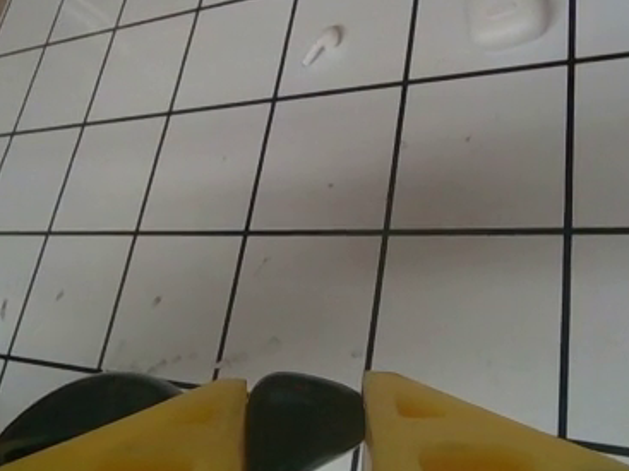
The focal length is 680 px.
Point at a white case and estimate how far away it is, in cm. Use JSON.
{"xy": [508, 9], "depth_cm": 38.7}
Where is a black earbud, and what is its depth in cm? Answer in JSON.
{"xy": [295, 432], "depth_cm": 9.0}
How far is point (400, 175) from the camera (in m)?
0.403
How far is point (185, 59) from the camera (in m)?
0.554
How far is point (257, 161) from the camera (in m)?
0.466
